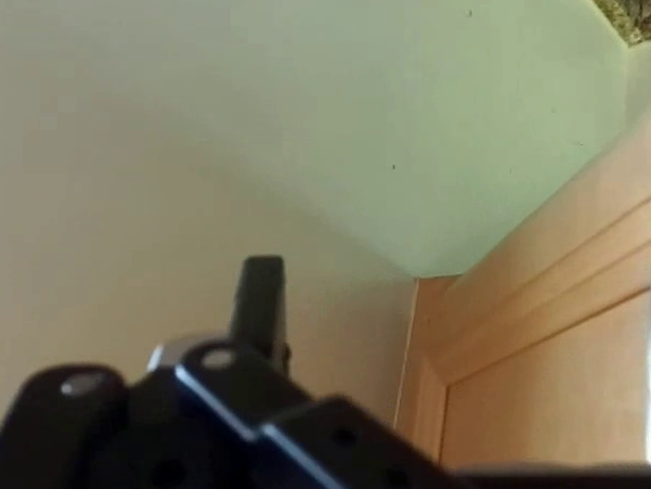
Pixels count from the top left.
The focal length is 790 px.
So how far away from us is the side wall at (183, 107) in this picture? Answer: 400 millimeters.
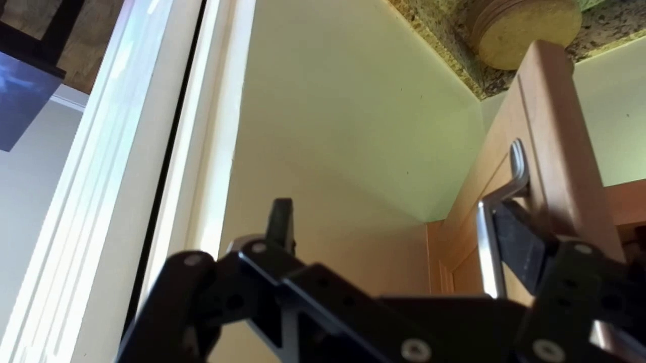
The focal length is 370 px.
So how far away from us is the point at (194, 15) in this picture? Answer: 484 millimeters.
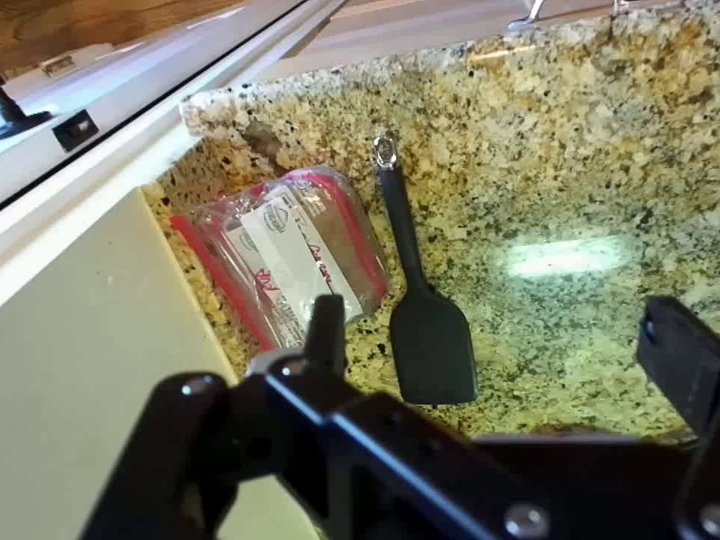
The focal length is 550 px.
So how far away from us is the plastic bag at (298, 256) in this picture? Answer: 515 millimeters.
